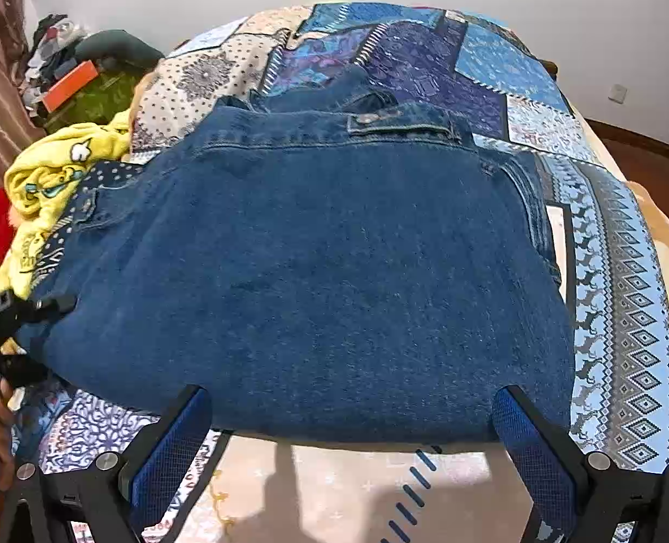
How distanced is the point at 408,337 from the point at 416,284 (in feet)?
0.083

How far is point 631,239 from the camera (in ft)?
0.584

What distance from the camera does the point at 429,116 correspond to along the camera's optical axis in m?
0.206

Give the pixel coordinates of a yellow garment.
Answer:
(56, 177)

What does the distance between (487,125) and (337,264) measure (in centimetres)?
30.9

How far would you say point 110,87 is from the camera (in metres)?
1.128

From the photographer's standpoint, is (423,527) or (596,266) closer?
(423,527)

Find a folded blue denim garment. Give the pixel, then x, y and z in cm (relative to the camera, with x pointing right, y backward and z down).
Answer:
[317, 275], at (-0.8, -15.3, 0.2)

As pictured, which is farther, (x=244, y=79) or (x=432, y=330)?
(x=244, y=79)

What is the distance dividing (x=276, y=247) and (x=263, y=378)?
0.063 metres

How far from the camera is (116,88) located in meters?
1.163

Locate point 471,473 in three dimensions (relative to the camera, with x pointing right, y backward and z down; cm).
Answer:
(6.4, -12.8, 9.5)

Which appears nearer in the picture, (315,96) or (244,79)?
(315,96)

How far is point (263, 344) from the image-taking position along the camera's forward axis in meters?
0.140

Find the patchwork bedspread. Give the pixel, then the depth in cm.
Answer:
[627,285], 15.7 cm

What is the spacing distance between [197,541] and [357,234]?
0.177 meters

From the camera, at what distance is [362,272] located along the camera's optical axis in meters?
0.151

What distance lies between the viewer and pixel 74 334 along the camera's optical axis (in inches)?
6.20

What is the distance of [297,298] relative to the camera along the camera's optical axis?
0.487ft

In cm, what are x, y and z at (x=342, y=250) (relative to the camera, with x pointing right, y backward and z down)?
(0.4, -15.8, -1.0)
